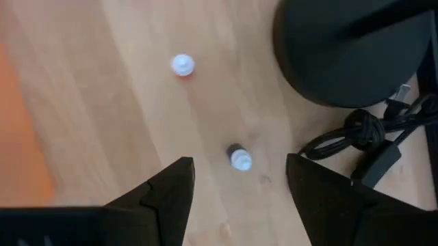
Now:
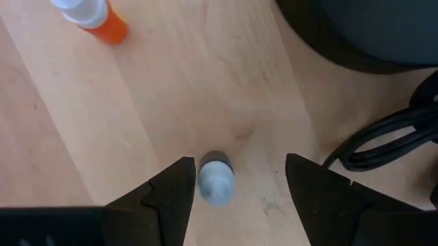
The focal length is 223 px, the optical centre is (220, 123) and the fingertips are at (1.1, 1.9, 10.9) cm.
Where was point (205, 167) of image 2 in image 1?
[235, 152]
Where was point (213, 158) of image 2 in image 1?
[238, 147]
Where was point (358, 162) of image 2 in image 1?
[315, 155]
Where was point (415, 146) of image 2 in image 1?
[344, 147]
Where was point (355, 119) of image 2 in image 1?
[315, 130]
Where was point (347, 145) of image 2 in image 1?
[310, 145]
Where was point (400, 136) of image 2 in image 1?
[336, 141]
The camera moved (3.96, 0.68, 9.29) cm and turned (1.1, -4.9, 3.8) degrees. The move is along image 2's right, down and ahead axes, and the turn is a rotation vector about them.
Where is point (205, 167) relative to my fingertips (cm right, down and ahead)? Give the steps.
Match in image 1: (235, 152)
Lens distortion: small
Without the rotation = (235, 152) rotated by (-1.1, 4.9, -3.8) degrees = (256, 155)
Parallax in x = 256 - 205 = 51 px
Pixels from centre = 256 - 220 = 36 px
Depth = (focal length × move right - pixels from centre × move ahead) / parallax = (223 × 3.96 - 36 × 9.29) / 51 = (883.08 - 334.44) / 51 = 548.64 / 51 = 10.8 cm
Right of the camera = (x - centre x) × depth / focal length = (205 - 220) × 10.8 / 223 = -0.7 cm
Down from the camera = (y - centre y) × depth / focal length = (167 - 123) × 10.8 / 223 = 2.1 cm
From the fingertips = (right, down, depth) - fingertips = (-0.7, 2.1, 10.8) - (1.1, 1.9, 10.9) = (-1.8, 0.2, -0.1) cm
Between the fingers? yes
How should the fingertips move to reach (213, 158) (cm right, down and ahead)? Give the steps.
Match in image 1: (238, 147)
Lens distortion: small
Without the rotation = (238, 147) rotated by (-1.1, 4.9, -3.8) degrees = (259, 150)
Parallax in x = 259 - 213 = 46 px
Pixels from centre = 259 - 220 = 39 px
Depth = (focal length × move right - pixels from centre × move ahead) / parallax = (223 × 3.96 - 39 × 9.29) / 46 = (883.08 - 362.31) / 46 = 520.77 / 46 = 11.3 cm
Right of the camera = (x - centre x) × depth / focal length = (213 - 220) × 11.3 / 223 = -0.4 cm
Down from the camera = (y - centre y) × depth / focal length = (158 - 123) × 11.3 / 223 = 1.8 cm
From the fingertips = (right, down, depth) - fingertips = (-0.4, 1.8, 11.3) - (1.1, 1.9, 10.9) = (-1.5, -0.1, 0.4) cm
Between the fingers? yes
